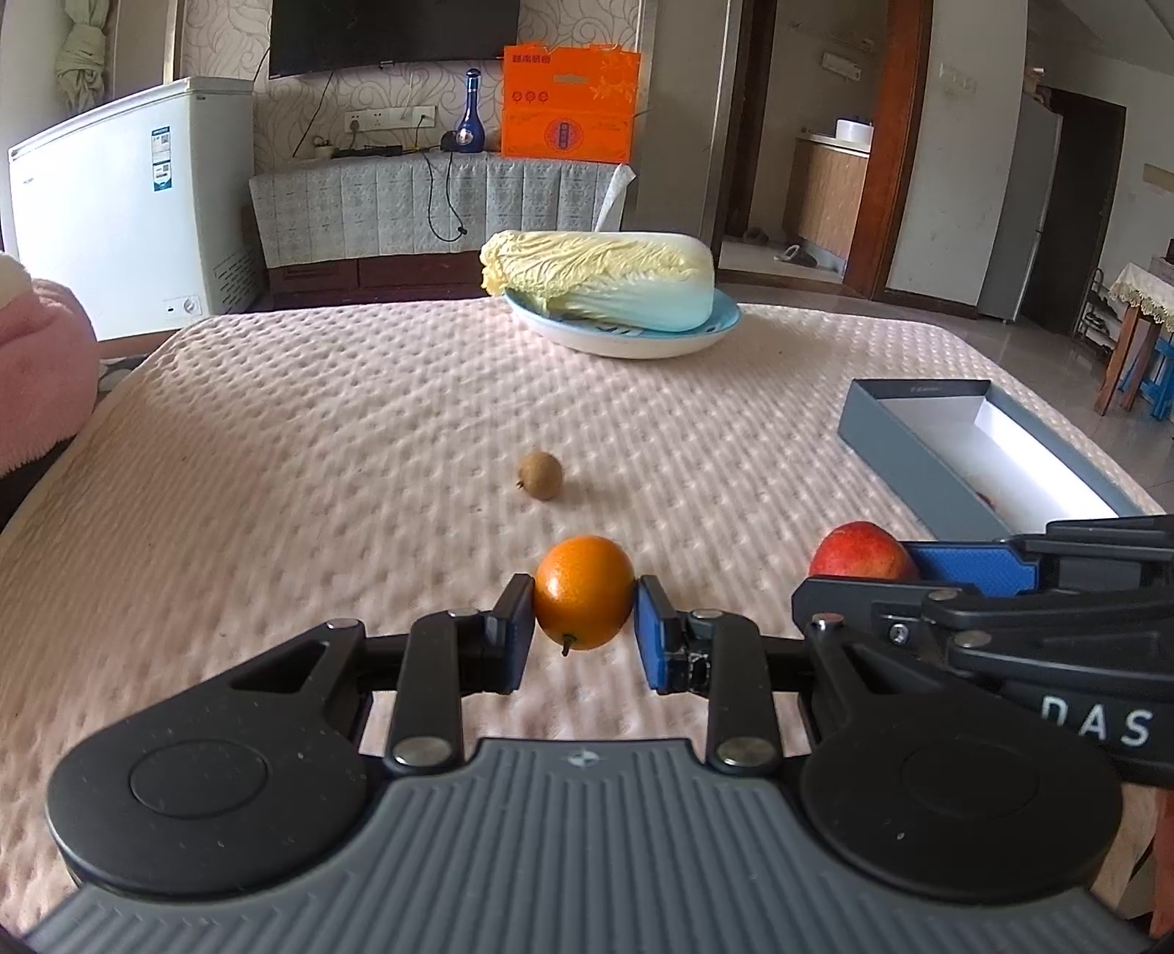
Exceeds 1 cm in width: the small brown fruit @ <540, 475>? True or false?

true

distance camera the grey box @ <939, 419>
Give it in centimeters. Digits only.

36.9

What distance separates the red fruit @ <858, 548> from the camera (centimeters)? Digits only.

14.1

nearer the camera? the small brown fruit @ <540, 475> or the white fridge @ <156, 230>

small brown fruit

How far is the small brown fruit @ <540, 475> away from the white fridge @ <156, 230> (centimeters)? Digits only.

167.8

